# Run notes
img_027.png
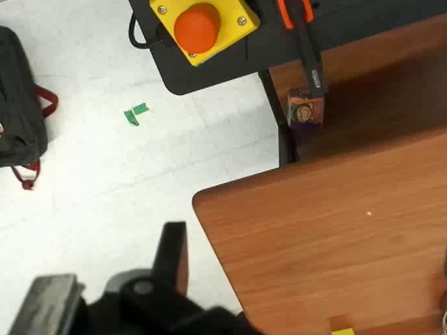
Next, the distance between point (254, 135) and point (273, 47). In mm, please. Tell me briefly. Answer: Around 812 millimeters.
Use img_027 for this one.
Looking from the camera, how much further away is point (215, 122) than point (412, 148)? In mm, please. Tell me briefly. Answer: Depth difference is 804 millimeters.
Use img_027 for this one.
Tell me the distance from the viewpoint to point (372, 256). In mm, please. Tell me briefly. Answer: Roughly 580 millimeters from the viewpoint.
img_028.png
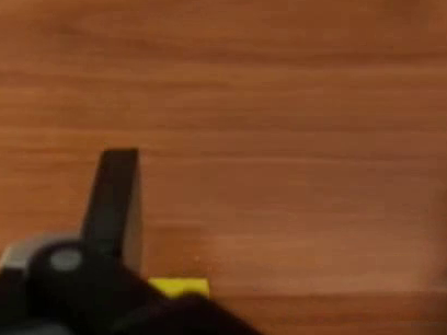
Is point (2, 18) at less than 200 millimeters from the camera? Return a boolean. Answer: false
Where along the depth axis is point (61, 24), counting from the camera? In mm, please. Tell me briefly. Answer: Depth: 339 millimeters.
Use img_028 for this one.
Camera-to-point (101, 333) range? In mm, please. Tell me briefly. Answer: Estimated at 99 millimeters.
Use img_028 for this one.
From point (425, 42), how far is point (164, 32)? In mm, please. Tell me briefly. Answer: Looks like 107 millimeters.
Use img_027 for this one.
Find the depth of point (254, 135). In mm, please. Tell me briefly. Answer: Depth: 1316 millimeters.
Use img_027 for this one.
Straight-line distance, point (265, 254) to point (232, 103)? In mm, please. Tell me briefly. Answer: Close to 742 millimeters.
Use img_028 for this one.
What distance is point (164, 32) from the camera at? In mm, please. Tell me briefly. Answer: It's 334 millimeters away.
